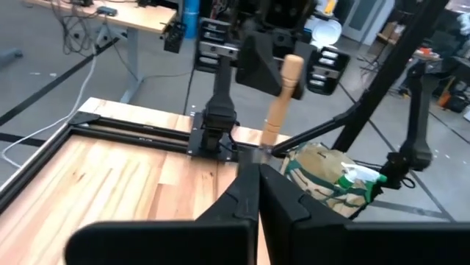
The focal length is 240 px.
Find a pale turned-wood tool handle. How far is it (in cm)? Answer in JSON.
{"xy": [292, 65], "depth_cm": 21.5}
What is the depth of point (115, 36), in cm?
309.8
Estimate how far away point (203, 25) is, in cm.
26.1
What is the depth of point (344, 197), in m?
0.518
